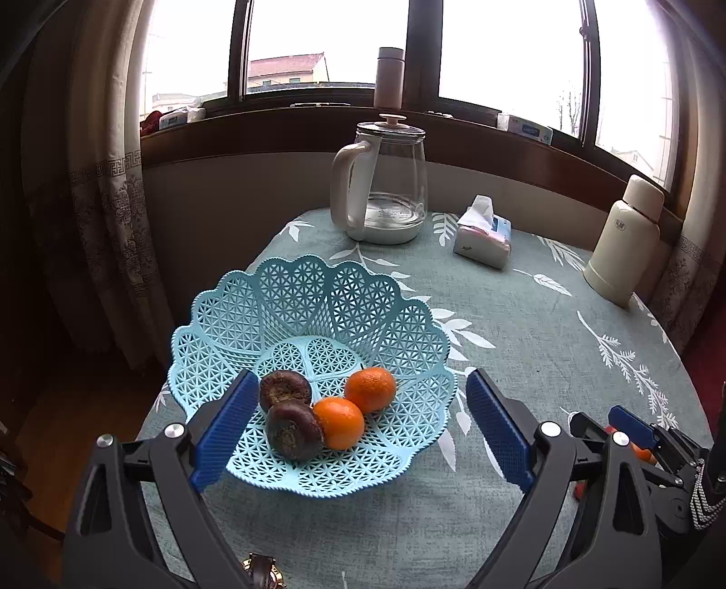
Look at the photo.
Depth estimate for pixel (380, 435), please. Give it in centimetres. 19.0cm
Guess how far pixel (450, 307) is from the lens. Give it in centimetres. 32.9cm
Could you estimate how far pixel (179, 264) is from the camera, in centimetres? 82.4cm
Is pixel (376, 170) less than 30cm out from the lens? No
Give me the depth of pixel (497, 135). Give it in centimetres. 51.6cm
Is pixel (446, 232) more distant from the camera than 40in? No
